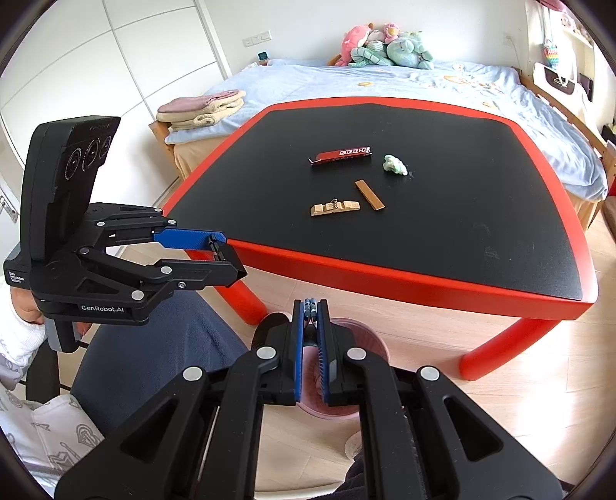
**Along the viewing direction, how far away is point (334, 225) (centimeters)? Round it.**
It's 27 cm away.

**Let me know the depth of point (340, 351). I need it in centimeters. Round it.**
8 cm from the camera.

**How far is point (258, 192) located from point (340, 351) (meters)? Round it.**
About 0.30 m, straight-line.

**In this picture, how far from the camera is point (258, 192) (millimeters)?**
341 mm.

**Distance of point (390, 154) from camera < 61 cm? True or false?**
True.

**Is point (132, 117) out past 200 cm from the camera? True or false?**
False.

